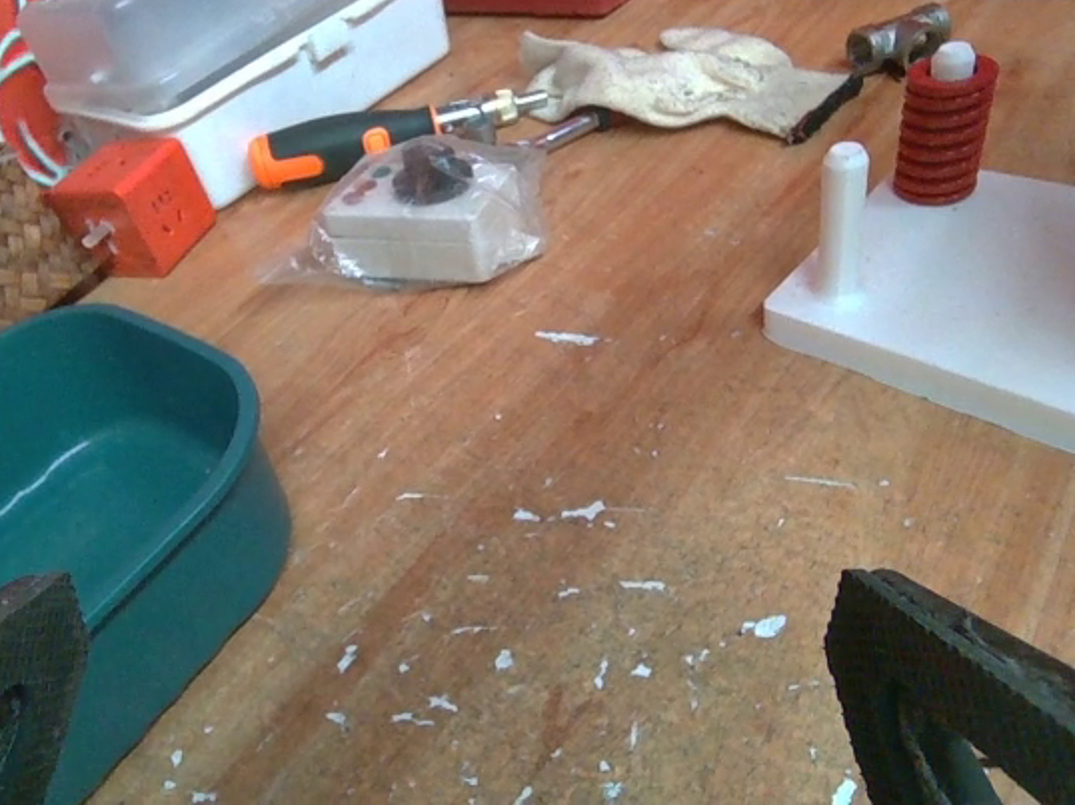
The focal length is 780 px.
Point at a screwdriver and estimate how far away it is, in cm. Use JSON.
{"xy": [318, 150], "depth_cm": 46.9}
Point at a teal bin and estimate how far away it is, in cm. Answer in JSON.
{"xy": [86, 446], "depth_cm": 33.6}
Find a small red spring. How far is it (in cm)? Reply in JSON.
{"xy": [944, 114], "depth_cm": 28.9}
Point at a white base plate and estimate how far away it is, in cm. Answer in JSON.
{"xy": [962, 316], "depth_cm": 26.4}
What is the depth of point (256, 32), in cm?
47.3
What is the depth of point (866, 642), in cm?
8.6
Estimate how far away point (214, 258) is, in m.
0.453
